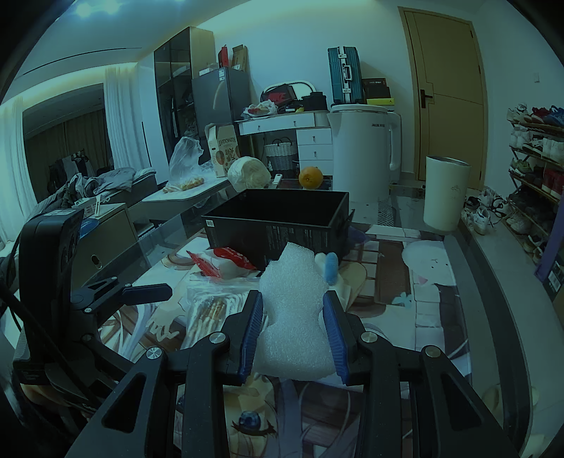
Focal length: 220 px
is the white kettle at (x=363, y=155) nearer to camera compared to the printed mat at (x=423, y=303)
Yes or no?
no
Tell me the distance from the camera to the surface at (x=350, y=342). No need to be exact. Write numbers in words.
eight centimetres
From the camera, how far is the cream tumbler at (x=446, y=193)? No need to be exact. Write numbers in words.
twenty-eight centimetres
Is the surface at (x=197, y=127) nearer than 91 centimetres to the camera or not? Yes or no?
no
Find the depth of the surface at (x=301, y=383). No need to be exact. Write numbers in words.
fifteen centimetres
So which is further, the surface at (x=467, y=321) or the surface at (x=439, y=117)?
the surface at (x=439, y=117)
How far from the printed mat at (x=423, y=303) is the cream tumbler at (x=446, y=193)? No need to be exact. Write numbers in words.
nineteen centimetres
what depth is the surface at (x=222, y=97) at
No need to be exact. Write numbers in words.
one hundred eighty-six centimetres
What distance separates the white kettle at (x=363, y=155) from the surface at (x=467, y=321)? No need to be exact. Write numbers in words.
thirty-eight centimetres
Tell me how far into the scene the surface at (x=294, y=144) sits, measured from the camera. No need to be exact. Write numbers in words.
two hundred five centimetres
